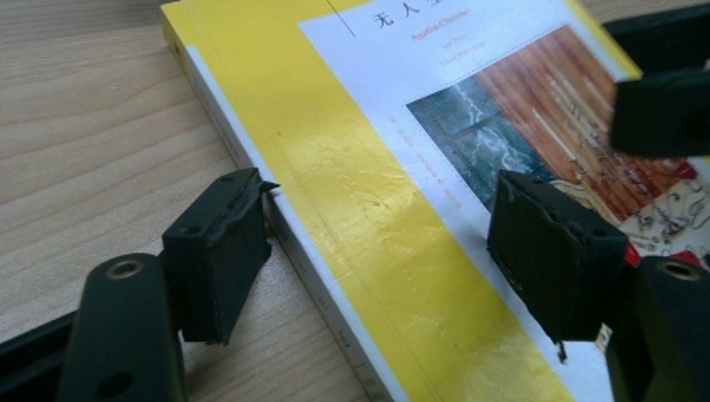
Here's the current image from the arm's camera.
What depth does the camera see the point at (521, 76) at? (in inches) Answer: 5.4 in.
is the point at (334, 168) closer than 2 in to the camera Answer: No.
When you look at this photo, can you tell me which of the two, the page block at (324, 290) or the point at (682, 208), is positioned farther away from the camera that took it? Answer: The point at (682, 208).
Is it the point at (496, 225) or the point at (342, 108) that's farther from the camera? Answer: The point at (342, 108).
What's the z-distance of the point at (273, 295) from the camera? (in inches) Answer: 3.9 in.
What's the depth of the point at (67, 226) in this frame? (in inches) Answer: 3.7 in.
